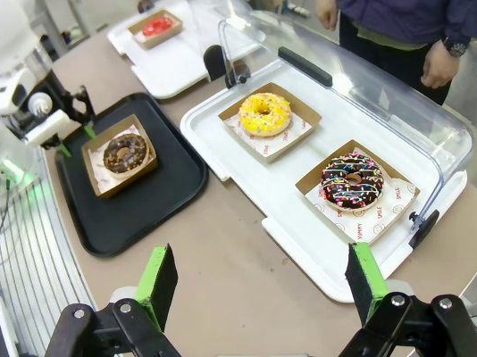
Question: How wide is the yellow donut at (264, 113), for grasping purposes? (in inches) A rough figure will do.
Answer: 4 in

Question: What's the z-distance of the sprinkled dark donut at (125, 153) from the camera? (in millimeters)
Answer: 554 mm

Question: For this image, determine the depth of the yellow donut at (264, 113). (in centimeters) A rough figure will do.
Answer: 58 cm

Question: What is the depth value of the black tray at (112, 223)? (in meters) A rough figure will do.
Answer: 0.50 m

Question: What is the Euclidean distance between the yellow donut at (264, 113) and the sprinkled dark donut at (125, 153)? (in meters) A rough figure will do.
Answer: 0.27 m

